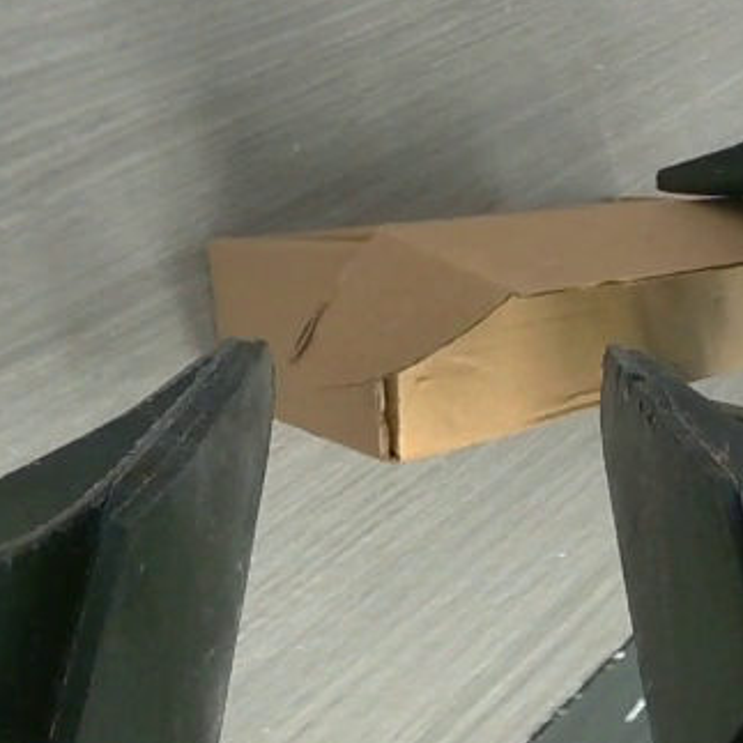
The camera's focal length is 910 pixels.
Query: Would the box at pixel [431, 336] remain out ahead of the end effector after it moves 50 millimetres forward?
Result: No
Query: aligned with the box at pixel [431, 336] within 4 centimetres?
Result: Yes
